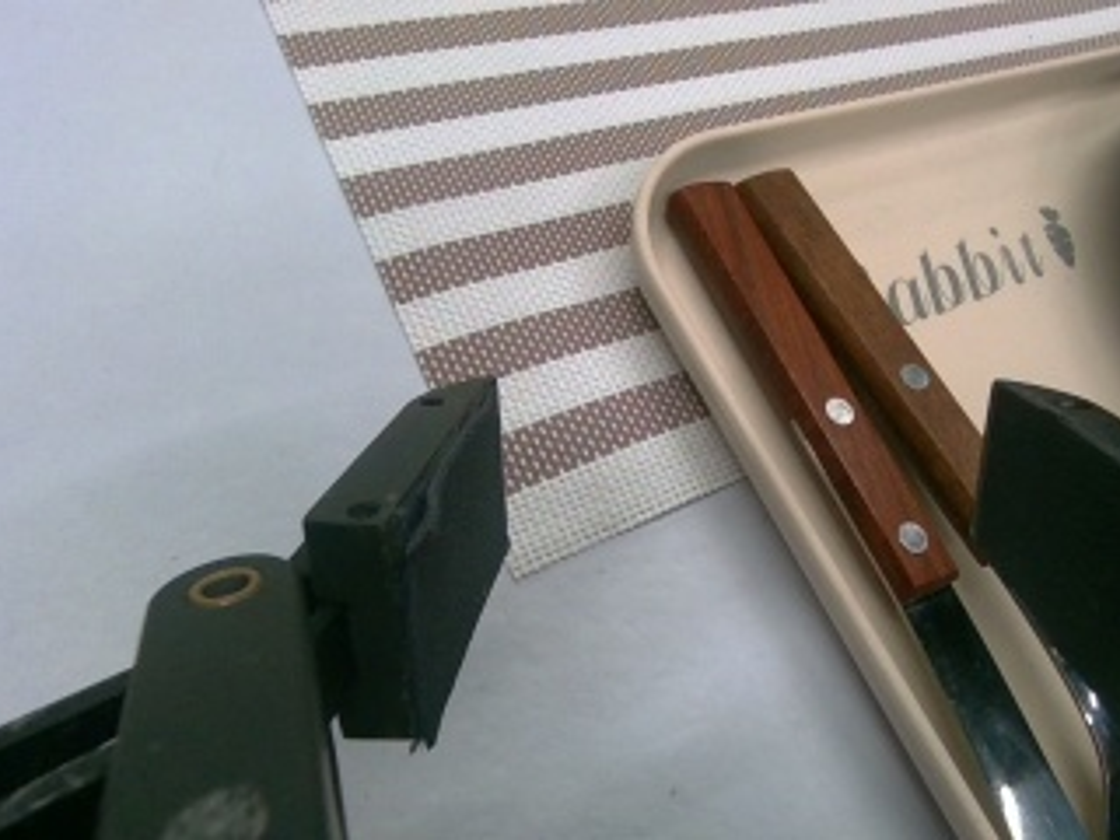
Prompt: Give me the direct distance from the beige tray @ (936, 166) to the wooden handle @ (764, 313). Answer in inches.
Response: Somewhere around 3.4 inches.

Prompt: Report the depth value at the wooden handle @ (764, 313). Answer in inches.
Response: Its depth is about 6.2 inches.

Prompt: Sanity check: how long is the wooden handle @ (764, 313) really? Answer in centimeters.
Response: Somewhere around 9.8 centimeters.

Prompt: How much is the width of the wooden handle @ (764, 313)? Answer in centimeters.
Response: Probably around 1.3 centimeters.

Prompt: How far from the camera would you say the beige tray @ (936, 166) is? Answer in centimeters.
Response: 20.8 centimeters, roughly.

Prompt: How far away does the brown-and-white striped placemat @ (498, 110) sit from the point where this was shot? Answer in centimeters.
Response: The brown-and-white striped placemat @ (498, 110) sits about 18.1 centimeters away.

